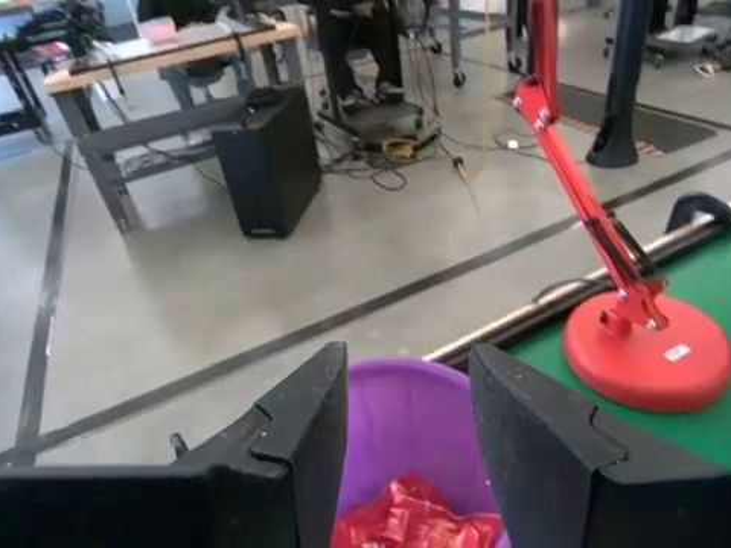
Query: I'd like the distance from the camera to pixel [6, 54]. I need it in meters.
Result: Approx. 3.52 m
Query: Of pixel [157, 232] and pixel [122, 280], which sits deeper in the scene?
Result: Pixel [157, 232]
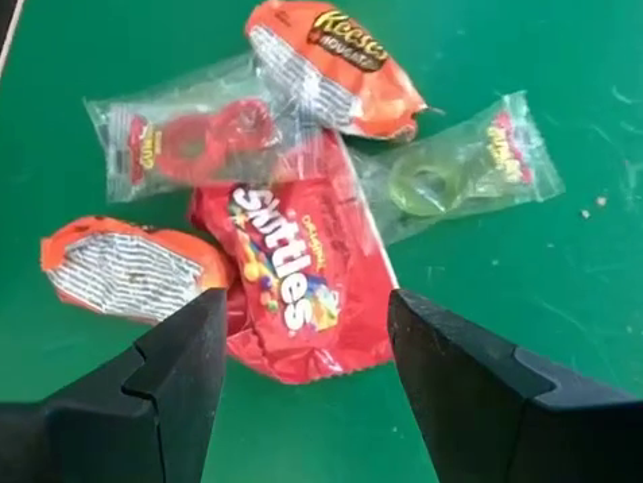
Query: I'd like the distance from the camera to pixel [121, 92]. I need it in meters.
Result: Approx. 0.18 m
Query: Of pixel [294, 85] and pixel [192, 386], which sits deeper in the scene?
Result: Pixel [294, 85]
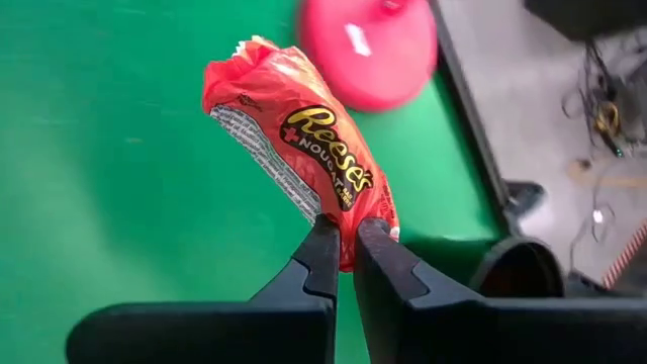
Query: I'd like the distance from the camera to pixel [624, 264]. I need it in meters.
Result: Approx. 2.42 m
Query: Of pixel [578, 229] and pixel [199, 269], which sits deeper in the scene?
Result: Pixel [578, 229]
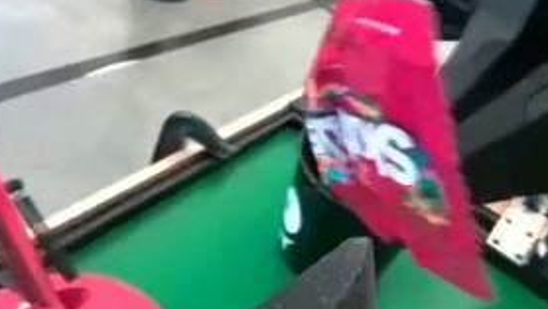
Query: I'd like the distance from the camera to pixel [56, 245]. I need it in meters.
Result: Approx. 0.43 m
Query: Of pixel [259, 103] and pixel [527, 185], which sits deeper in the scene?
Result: Pixel [259, 103]
